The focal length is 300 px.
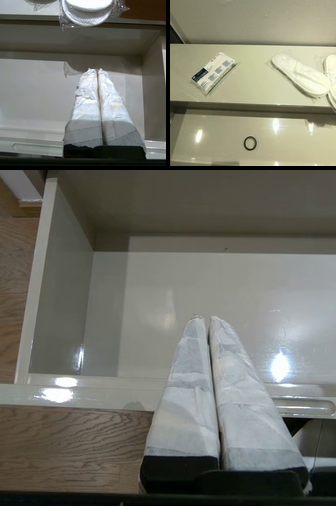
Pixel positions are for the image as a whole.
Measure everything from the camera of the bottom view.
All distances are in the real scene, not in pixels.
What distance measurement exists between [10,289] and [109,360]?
0.672m

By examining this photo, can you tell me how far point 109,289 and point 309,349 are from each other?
32.7 centimetres

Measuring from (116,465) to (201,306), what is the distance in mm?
524

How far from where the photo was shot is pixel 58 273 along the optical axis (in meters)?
0.383

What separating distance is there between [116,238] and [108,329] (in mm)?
162

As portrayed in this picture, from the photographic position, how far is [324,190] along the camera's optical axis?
0.378 metres

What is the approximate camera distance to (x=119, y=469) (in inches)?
30.79

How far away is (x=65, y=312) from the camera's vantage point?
0.405m

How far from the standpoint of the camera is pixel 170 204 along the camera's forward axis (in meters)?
0.431

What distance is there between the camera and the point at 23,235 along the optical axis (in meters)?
1.021

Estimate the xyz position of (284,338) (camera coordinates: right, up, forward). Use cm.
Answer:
(17.8, 0.0, 45.4)

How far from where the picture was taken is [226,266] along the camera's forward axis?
1.612ft

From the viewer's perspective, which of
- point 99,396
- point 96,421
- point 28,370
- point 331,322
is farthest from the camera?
point 96,421

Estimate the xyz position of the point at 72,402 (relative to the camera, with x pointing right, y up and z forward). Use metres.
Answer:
(-0.079, -0.053, 0.255)

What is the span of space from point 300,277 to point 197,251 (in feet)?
0.563

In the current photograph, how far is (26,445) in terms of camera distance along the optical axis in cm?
82.5

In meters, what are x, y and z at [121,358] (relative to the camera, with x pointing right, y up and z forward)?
(-0.071, -0.031, 0.467)

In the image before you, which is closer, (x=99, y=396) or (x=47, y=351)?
(x=99, y=396)

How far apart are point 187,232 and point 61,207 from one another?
0.207m

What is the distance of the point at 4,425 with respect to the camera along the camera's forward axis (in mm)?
846

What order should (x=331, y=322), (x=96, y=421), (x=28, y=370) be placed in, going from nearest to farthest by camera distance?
1. (x=28, y=370)
2. (x=331, y=322)
3. (x=96, y=421)

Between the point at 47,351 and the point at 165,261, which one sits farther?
the point at 165,261

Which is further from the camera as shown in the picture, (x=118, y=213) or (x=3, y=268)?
(x=3, y=268)
